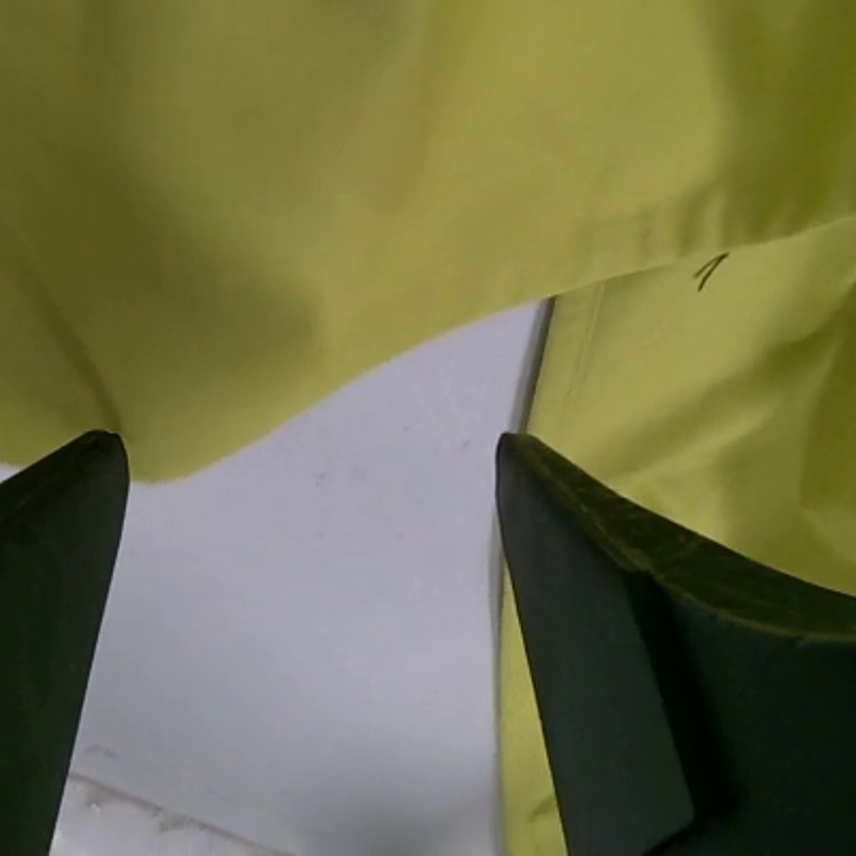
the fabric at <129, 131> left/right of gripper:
Left.
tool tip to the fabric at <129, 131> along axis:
5.1 cm.
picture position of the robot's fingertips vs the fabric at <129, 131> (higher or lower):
Lower.
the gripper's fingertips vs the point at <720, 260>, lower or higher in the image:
Lower.
